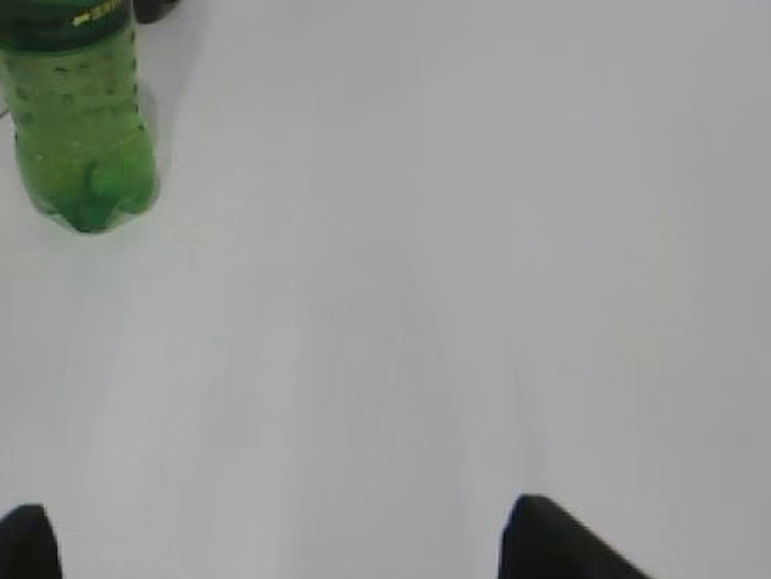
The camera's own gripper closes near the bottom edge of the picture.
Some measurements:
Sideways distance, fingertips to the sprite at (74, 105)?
2.7 in left
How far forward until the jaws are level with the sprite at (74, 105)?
8.4 in
